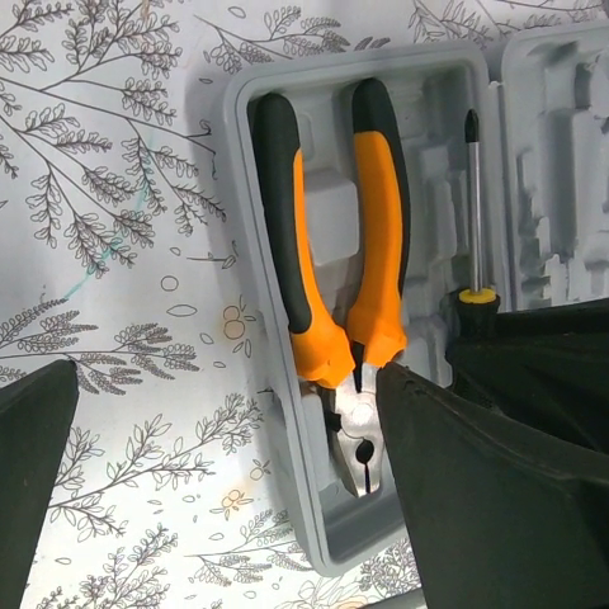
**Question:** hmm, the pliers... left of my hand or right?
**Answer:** To reach the pliers, the hand has to go right.

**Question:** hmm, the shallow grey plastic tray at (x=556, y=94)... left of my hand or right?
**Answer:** To reach the shallow grey plastic tray, the hand has to go right.

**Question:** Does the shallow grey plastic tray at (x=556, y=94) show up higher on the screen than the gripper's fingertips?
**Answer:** Yes.

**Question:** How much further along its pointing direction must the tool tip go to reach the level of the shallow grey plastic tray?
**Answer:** The axial distance from the jaws to the shallow grey plastic tray is 0.160 m.

